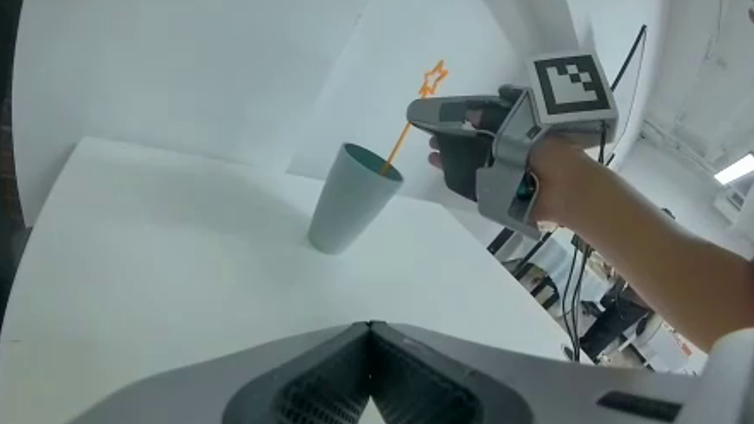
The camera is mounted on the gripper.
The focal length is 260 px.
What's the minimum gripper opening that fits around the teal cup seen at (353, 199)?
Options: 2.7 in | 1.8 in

2.7 in

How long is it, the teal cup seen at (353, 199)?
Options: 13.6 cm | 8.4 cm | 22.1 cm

13.6 cm

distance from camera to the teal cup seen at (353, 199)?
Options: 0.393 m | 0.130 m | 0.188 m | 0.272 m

0.272 m

